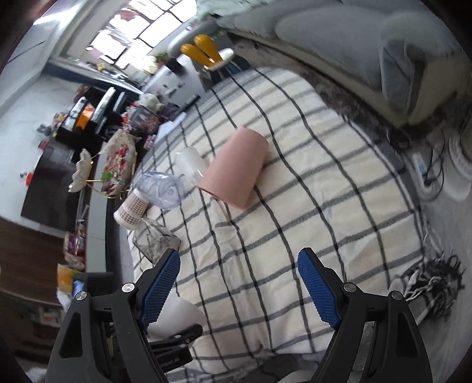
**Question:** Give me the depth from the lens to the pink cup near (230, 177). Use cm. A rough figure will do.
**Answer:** 23 cm

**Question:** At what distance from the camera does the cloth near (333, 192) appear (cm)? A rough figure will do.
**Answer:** 21 cm

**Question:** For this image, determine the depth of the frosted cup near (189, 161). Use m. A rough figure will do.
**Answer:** 0.31 m

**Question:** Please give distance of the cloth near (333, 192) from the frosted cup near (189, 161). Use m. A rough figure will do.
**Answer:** 0.24 m

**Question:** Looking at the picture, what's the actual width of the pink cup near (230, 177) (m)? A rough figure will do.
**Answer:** 0.06 m

